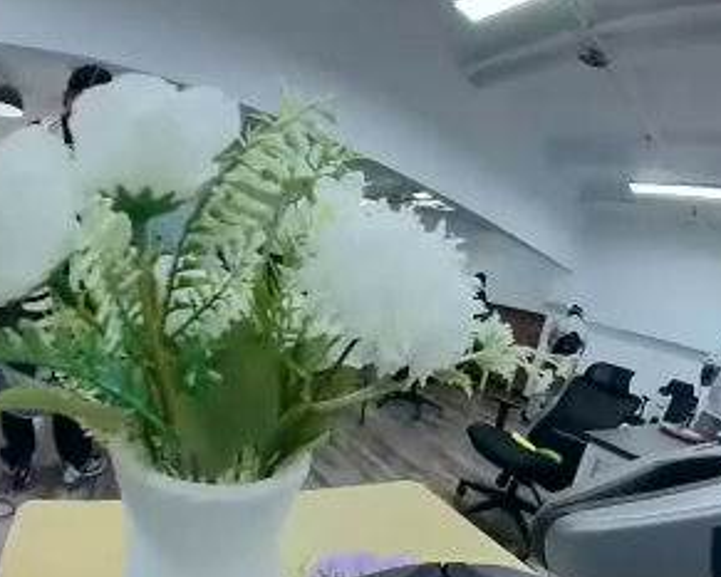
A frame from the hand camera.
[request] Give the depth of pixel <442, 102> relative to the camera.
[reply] 3.85 metres
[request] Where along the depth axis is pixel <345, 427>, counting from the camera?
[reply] 2.83 metres
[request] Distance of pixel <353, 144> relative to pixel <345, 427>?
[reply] 2.45 metres
